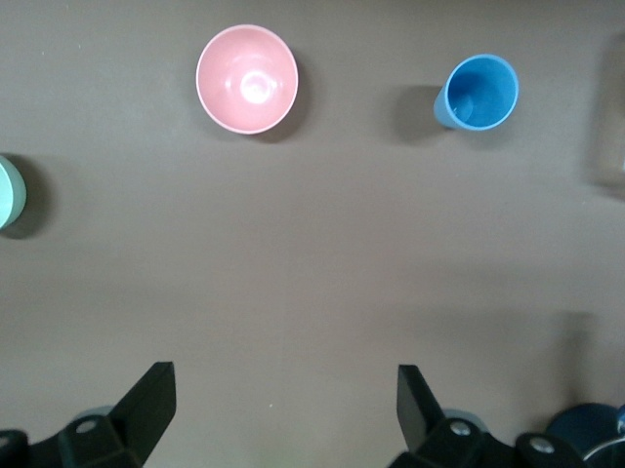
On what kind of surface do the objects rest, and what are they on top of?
On a plain grey surface
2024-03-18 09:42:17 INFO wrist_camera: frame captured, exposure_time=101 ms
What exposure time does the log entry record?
The log entry records an exposure time of 101 ms.
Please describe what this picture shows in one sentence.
Several pieces of colourful tableware rest on a plain grey surface, with black gripper parts visible along the bottom edge.
Work out how far the blue cup at x=480, y=90 is from the camera's viewpoint. [centimeters] No need to be exact. Just the number.
50
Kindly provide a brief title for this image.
Colourful Tableware Before a Robotic Gripper
